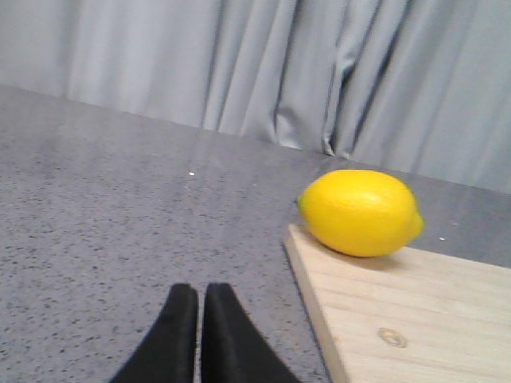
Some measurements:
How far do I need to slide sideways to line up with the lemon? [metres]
right by 0.116
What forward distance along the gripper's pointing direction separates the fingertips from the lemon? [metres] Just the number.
0.216
